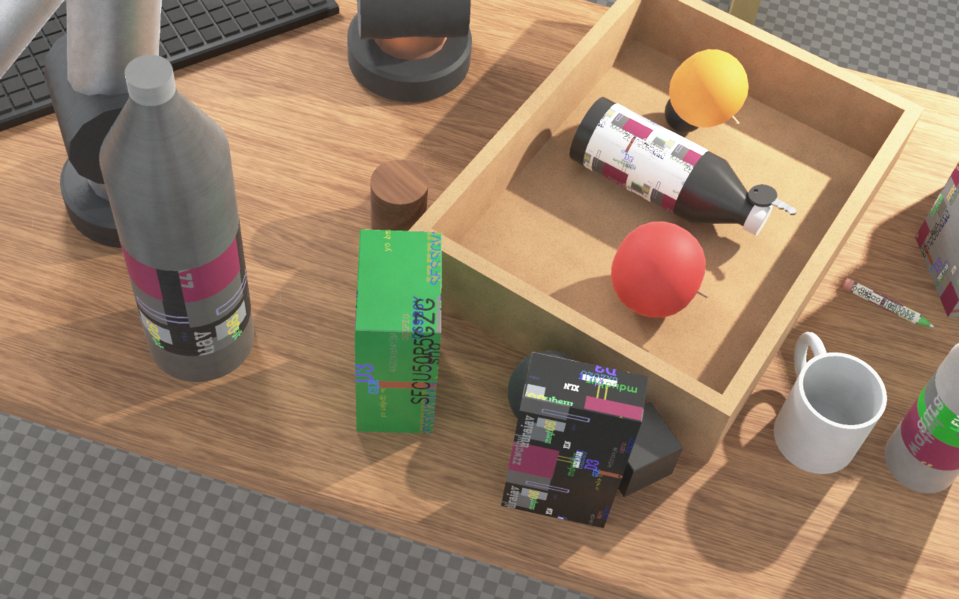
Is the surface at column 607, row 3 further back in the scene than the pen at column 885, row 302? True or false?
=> true
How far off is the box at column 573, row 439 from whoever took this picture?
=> 89.1 cm
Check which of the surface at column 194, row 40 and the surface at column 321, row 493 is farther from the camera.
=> the surface at column 194, row 40
